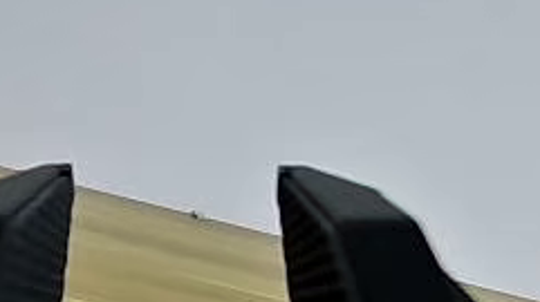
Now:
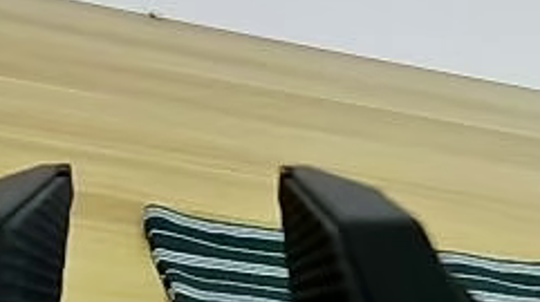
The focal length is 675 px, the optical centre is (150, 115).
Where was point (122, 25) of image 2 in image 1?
[168, 230]
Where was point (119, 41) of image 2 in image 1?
[167, 250]
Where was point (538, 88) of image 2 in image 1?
out of view
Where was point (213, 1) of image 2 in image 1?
[255, 207]
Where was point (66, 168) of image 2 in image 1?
on the gripper
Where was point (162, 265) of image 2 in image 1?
out of view
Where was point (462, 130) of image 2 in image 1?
out of view
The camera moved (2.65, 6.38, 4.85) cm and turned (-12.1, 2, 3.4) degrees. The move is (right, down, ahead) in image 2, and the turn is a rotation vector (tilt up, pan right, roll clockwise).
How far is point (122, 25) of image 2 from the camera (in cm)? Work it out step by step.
Match in image 1: (168, 230)
Lens distortion: small
With the camera's turn undone = (168, 230) rotated by (12.1, -2, -3.4) degrees = (147, 86)
Parallax in y = 86 - 25 = 61 px
Pixels from centre = 86 - 115 = -29 px
Depth = (focal length × move down - pixels from centre × move ahead) / parallax = (675 × 6.38 - (-29) × 4.85) / 61 = (4306.5 - (-140.65)) / 61 = 4447.15 / 61 = 72.9 cm
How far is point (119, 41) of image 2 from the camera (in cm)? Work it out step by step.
Match in image 1: (167, 250)
Lens distortion: small
With the camera's turn undone = (167, 250) rotated by (12.1, -2, -3.4) degrees = (147, 105)
Parallax in y = 105 - 41 = 64 px
Pixels from centre = 105 - 115 = -10 px
Depth = (focal length × move down - pixels from centre × move ahead) / parallax = (675 × 6.38 - (-10) × 4.85) / 64 = (4306.5 - (-48.5)) / 64 = 4355 / 64 = 68.0 cm
